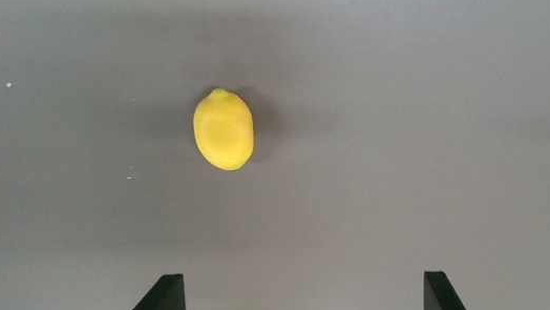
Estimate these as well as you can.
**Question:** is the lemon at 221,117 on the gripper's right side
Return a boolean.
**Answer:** False

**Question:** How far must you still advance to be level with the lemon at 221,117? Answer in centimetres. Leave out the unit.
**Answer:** 25.9

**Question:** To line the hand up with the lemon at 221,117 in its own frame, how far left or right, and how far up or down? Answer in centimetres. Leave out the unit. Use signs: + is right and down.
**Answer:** (-9.8, -4.5)

